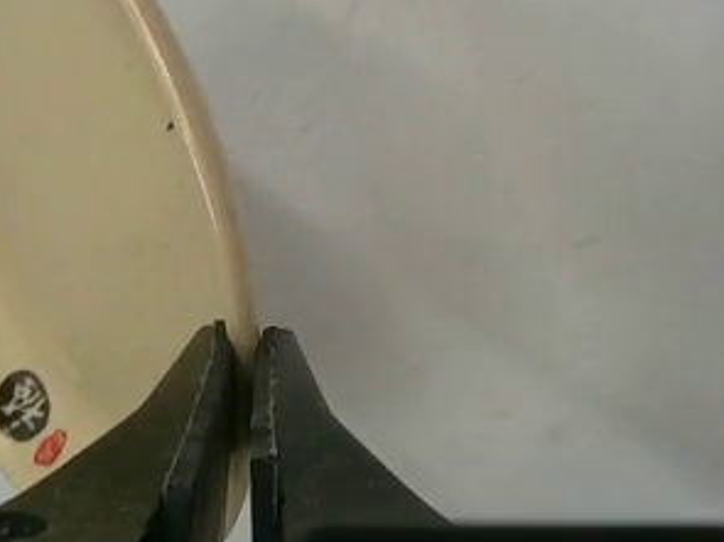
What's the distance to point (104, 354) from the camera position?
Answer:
It's 20.5 centimetres away.
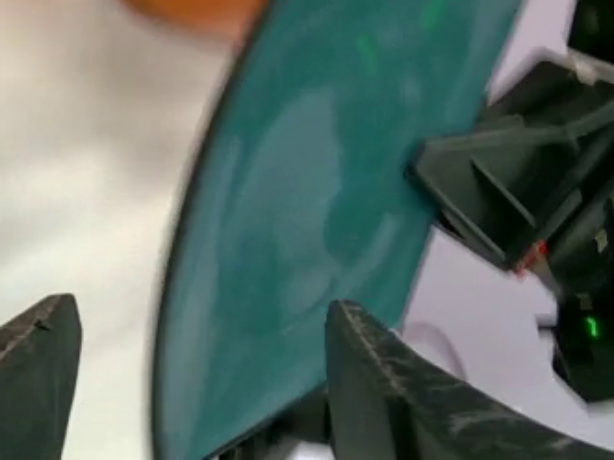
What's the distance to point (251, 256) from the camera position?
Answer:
It's 21.7 centimetres away.
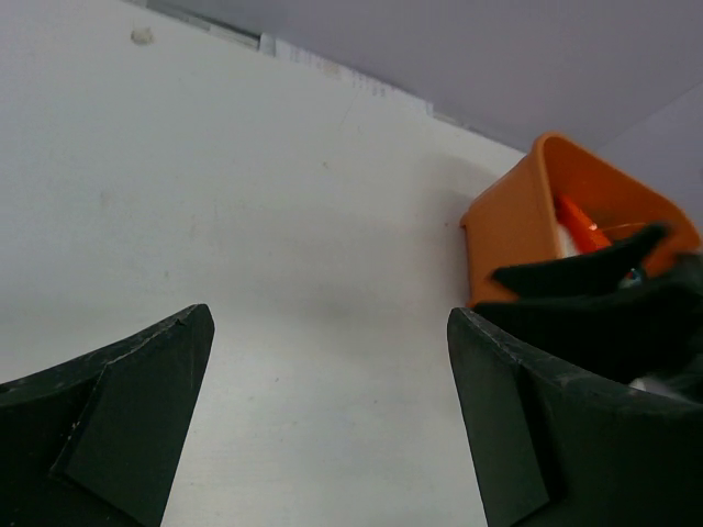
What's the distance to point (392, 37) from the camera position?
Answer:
It's 64.9 centimetres away.
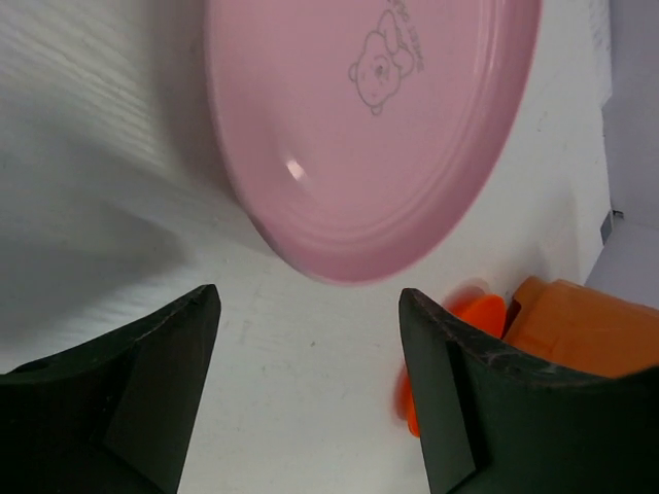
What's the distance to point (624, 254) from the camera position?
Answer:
It's 76.2 centimetres away.
